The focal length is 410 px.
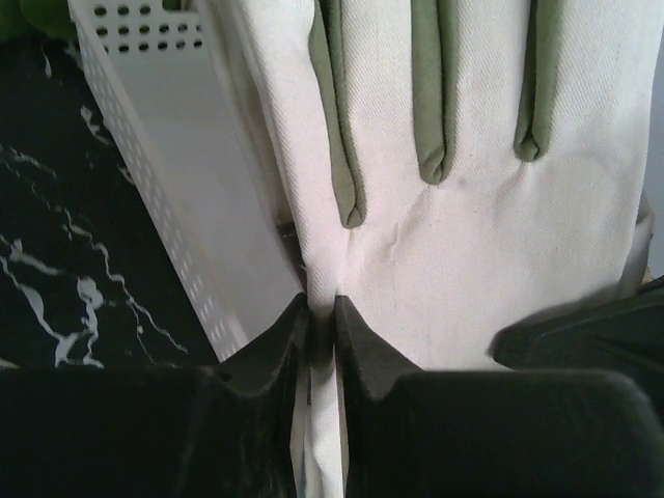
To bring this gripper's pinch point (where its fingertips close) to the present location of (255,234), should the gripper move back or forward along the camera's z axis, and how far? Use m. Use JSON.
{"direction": "forward", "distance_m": 0.146}

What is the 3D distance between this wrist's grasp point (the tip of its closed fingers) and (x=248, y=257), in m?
0.147

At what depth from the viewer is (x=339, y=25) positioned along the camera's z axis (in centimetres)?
11.7

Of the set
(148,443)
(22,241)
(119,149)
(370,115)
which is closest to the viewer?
(148,443)

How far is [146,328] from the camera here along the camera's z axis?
25.7 centimetres

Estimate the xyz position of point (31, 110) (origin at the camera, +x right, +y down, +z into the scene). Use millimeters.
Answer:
(-202, -98, 278)

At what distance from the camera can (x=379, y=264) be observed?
153mm

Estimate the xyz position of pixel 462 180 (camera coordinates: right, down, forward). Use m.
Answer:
(0.051, -0.027, 0.150)

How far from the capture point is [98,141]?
0.289 metres

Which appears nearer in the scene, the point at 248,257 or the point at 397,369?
the point at 397,369

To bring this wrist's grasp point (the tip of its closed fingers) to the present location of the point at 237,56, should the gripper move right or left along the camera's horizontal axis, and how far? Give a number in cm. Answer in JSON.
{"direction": "left", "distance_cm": 2.3}

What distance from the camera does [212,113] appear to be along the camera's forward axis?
31.8 centimetres

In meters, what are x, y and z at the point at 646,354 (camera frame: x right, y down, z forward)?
(0.121, 0.038, 0.150)

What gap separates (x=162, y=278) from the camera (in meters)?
0.272

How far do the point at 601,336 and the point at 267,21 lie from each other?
162mm

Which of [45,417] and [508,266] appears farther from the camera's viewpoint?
[508,266]

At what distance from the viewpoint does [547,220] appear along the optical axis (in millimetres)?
156

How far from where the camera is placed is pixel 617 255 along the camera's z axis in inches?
6.06

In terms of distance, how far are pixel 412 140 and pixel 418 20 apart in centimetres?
3.7

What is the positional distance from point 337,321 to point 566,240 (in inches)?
3.96

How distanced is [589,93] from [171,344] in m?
0.251

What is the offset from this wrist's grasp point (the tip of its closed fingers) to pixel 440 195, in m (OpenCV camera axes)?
(0.044, -0.040, 0.003)

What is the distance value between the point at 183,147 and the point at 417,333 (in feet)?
0.712

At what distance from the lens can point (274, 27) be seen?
106 millimetres

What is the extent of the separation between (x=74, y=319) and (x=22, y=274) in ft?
0.131

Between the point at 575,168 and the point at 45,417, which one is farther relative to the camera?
the point at 575,168

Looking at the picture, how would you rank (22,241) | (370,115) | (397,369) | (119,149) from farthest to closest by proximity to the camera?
1. (119,149)
2. (22,241)
3. (370,115)
4. (397,369)
